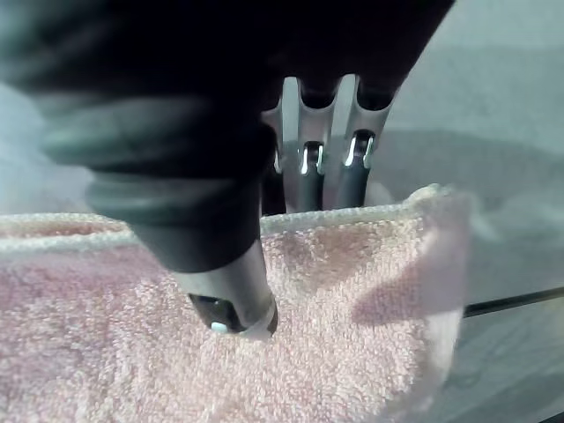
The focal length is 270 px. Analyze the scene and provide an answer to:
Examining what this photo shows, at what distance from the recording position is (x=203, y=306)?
0.077m

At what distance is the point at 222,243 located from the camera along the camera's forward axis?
0.064 m

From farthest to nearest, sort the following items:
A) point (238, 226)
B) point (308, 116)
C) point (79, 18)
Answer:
point (308, 116)
point (238, 226)
point (79, 18)

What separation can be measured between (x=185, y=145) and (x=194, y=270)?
0.033m

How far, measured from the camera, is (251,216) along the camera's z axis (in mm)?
67

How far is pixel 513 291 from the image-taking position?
0.212 meters

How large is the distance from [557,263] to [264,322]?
27.6cm

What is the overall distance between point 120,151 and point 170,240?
0.021 meters

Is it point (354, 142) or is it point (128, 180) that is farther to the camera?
point (354, 142)

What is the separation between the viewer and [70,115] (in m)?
0.044

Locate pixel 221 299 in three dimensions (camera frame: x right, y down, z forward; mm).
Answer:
(-15, 22, 75)

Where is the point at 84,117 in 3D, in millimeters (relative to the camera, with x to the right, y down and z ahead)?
(-32, -17, 44)

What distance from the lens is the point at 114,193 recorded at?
2.09 inches

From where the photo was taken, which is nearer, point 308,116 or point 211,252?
point 211,252

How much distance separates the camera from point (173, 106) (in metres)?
0.046

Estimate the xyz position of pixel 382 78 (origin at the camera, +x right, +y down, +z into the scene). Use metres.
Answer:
(0.039, -0.051, 0.095)

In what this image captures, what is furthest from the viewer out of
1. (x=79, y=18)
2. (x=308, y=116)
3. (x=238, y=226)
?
(x=308, y=116)

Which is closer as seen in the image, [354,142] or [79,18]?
[79,18]

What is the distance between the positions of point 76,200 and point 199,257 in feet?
0.338

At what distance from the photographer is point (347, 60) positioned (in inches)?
3.10

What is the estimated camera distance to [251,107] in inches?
2.20

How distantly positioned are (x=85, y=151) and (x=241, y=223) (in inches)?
1.32
